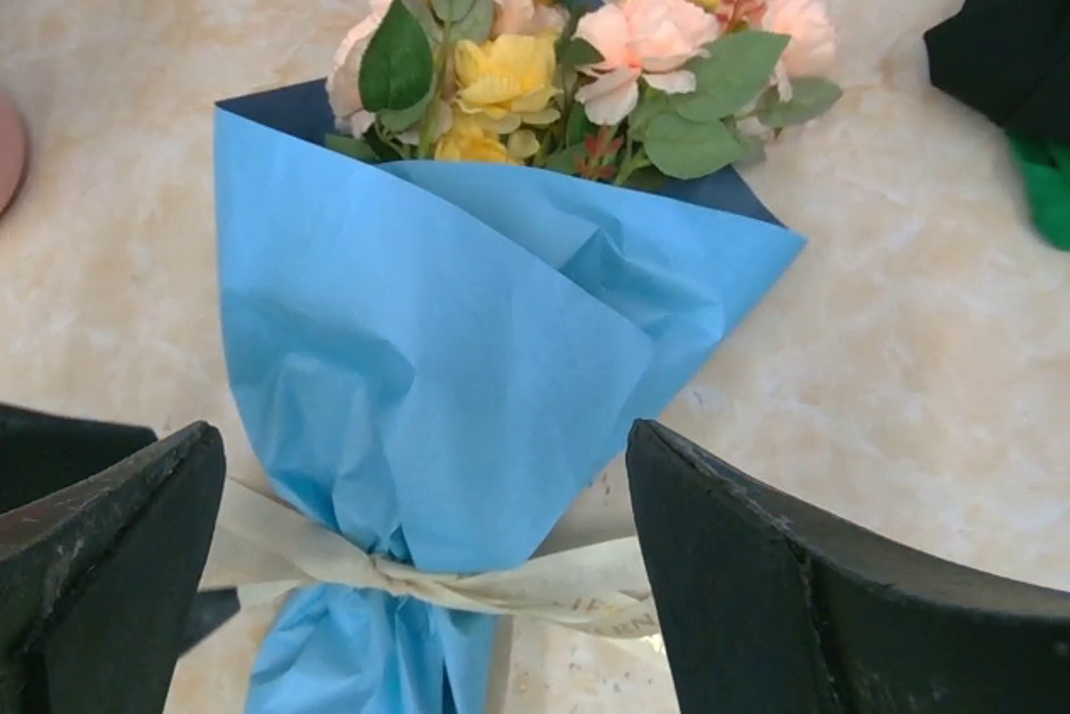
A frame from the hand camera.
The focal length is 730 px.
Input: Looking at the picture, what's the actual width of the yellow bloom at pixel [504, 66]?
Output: Around 4.4 cm, I'd say.
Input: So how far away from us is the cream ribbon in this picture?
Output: It's roughly 32.1 cm from the lens.
